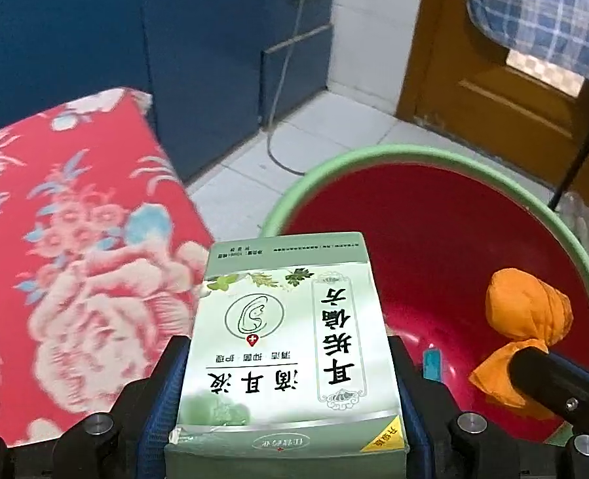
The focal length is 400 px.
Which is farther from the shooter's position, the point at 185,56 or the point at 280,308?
the point at 185,56

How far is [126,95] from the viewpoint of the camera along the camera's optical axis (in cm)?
31.9

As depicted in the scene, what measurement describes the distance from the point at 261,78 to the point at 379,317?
1080 millimetres

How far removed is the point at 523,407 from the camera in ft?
0.455

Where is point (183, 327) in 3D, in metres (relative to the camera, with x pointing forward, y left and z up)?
(0.180, 0.052, -0.041)

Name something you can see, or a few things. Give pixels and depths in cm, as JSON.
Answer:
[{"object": "pale green cardboard medicine box", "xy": [287, 367], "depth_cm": 10.0}, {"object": "red floral cloth", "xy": [36, 265], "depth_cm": 19.7}]

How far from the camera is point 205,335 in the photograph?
0.365ft

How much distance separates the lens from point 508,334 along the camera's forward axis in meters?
0.158

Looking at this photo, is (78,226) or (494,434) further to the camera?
(78,226)

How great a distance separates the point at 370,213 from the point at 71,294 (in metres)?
0.237

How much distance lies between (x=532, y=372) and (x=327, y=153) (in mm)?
1110

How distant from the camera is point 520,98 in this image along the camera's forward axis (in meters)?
1.071

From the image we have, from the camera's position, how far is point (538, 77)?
1001 millimetres

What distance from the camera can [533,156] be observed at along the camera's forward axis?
115.8 centimetres

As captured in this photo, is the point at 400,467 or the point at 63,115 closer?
the point at 400,467

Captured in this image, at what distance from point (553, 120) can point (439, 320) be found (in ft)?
3.269

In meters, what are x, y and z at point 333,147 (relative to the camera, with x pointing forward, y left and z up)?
(1.217, -0.121, 0.281)

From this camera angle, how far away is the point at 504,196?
0.293 meters
